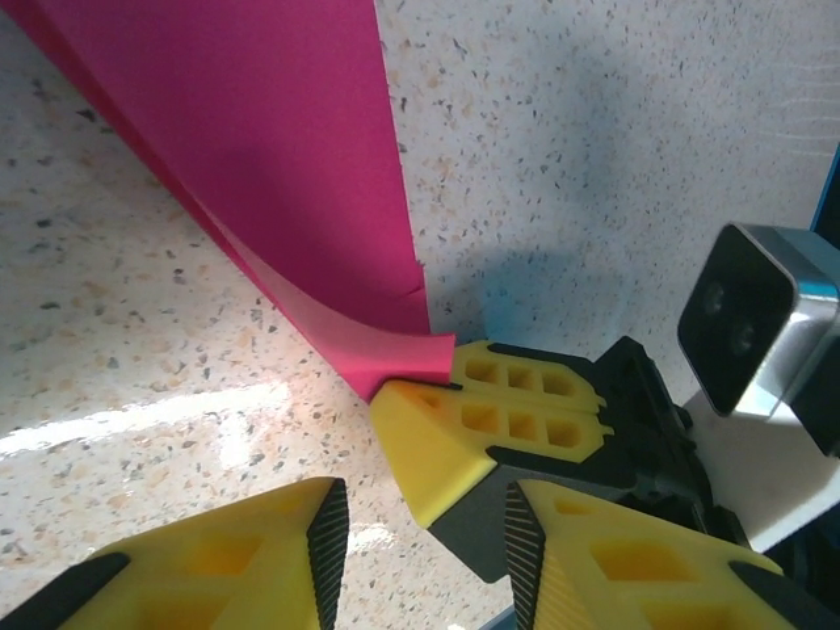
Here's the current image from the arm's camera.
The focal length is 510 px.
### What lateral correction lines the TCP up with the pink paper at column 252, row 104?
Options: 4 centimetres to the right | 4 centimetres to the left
4 centimetres to the left

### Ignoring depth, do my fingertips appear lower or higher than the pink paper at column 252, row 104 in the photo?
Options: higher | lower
lower

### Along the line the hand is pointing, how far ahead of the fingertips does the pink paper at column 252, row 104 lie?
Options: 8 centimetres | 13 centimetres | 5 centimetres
5 centimetres

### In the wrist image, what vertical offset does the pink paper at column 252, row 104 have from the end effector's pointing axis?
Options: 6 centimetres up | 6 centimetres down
6 centimetres up

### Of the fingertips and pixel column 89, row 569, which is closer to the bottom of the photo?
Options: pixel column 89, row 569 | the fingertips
pixel column 89, row 569

